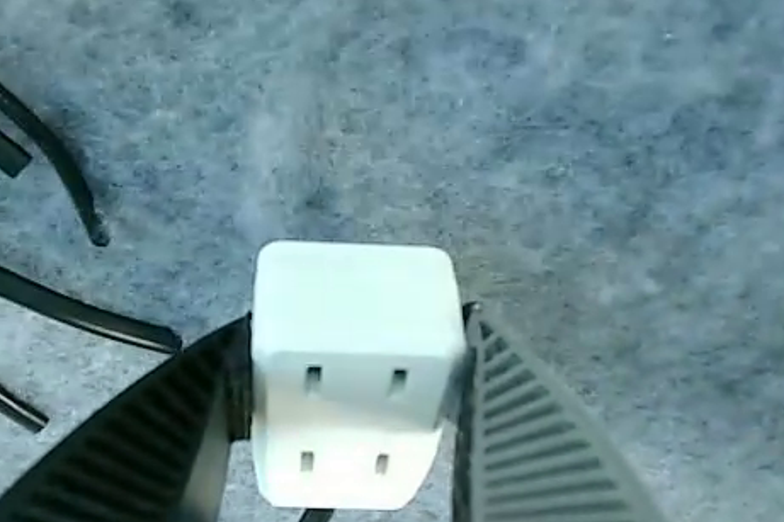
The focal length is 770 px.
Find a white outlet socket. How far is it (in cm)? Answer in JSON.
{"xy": [354, 298], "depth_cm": 12.4}
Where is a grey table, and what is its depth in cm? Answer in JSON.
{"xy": [570, 51], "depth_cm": 14.9}
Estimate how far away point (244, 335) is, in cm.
13.0
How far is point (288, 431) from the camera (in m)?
0.130
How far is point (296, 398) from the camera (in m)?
0.125
